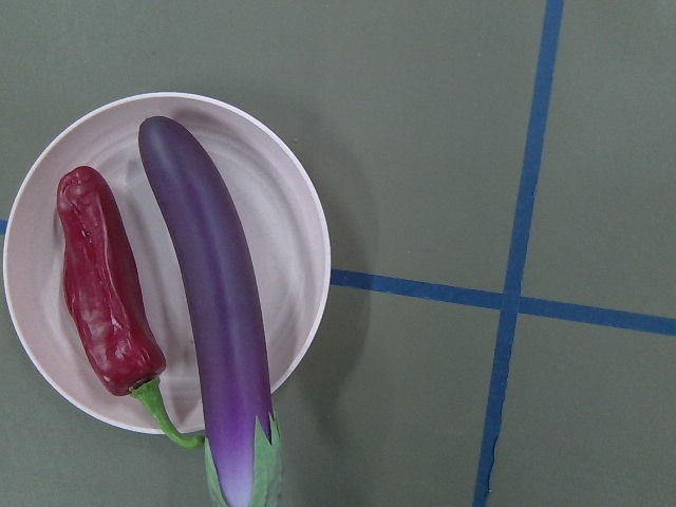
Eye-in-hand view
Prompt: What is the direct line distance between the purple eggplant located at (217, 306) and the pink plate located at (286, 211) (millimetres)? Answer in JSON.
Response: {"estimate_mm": 75}

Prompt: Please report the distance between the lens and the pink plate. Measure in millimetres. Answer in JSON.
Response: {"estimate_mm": 299}

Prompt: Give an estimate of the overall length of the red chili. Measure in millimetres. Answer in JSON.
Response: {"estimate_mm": 133}

